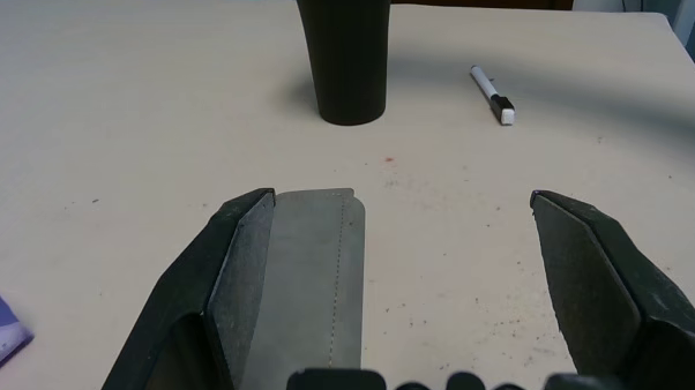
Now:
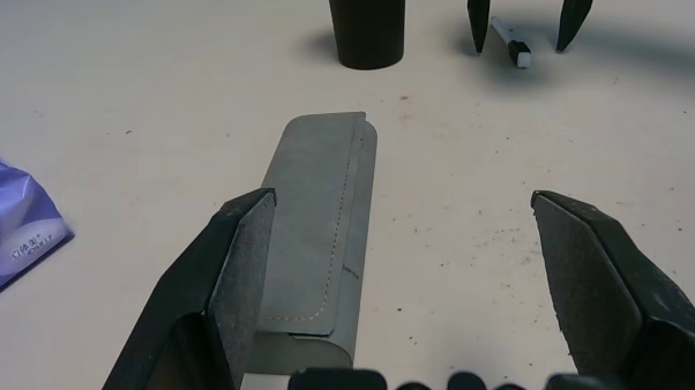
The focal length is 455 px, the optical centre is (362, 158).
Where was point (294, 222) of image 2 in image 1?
[284, 330]
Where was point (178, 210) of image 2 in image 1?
hidden
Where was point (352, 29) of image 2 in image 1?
[333, 86]
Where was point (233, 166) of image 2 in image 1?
hidden
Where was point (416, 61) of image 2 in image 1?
[398, 115]
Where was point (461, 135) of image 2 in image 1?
[450, 205]
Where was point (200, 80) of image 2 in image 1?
[172, 136]
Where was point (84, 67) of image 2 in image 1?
[46, 119]
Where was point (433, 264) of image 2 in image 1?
[432, 367]
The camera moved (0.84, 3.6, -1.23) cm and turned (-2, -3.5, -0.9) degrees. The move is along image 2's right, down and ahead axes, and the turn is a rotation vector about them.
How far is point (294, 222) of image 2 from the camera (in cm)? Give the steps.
In image 1: (284, 330)
Lens distortion: small
Corrected for the turn = (284, 330) rotated by (2, 3.5, 0.9) degrees = (311, 310)
Shift in y = 310 − 222 = 88 px
Pixels from centre = 310 − 158 = 152 px
Depth = (focal length × move down − pixels from centre × move ahead) ÷ shift = (455 × 3.6 − 152 × (-1.23)) ÷ 88 = (1638 − (-186.96)) ÷ 88 = 1824.96 ÷ 88 = 20.7 cm
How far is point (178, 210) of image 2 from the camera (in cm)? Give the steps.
In image 1: hidden, so can't triangulate
Depth by eye ≈ 25.9 cm
